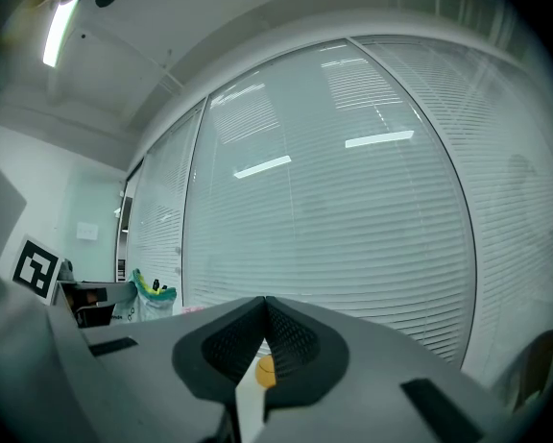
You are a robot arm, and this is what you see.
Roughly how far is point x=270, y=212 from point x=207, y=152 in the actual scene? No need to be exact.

Approx. 54 centimeters

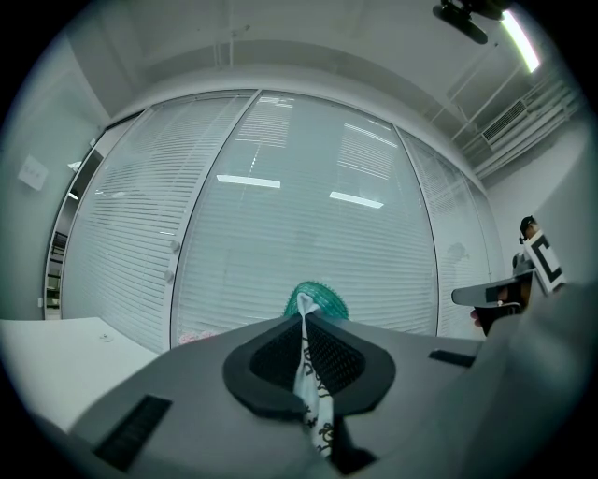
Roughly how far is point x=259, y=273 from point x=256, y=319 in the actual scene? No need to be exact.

Approx. 14 centimeters

